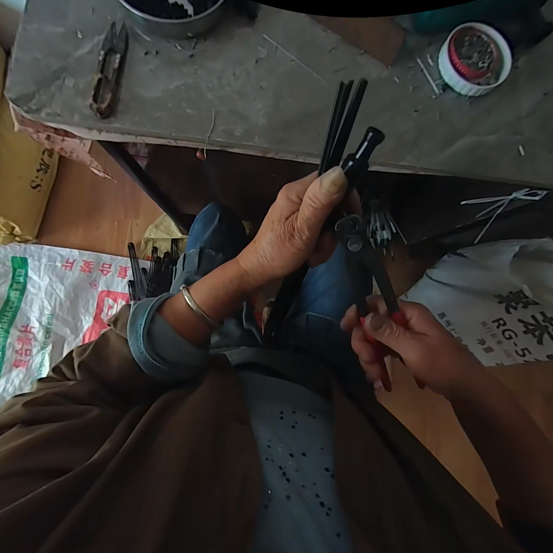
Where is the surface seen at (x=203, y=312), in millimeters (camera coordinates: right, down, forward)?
(-67, 33, 247)

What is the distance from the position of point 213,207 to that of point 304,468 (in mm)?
504

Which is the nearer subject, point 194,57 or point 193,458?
point 193,458

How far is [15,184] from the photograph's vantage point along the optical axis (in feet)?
2.977

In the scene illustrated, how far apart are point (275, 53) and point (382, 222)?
2.893ft

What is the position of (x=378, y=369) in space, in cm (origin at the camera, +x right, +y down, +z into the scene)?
(10.0, 9.1, 26.5)

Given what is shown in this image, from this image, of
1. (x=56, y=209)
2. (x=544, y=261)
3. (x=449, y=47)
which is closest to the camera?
(x=449, y=47)

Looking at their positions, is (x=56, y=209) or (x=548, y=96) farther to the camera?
(x=56, y=209)

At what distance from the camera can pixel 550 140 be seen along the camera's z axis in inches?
14.08

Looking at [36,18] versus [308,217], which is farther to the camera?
[36,18]

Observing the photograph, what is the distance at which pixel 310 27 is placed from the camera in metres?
0.345

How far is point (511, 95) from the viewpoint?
36.8cm

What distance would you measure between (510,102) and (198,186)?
0.821 metres

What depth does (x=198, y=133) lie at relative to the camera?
1.035 feet

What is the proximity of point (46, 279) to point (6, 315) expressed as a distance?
185 millimetres

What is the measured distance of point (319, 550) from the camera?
0.487 ft

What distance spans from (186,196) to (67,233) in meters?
0.500

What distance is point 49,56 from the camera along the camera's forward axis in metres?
0.310

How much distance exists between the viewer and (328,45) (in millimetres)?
347

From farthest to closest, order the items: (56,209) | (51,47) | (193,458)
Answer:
(56,209), (51,47), (193,458)

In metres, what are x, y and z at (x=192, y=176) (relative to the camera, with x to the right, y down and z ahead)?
(-0.294, -0.349, 0.936)

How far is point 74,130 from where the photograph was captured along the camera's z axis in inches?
12.63

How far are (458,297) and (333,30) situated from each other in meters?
0.875
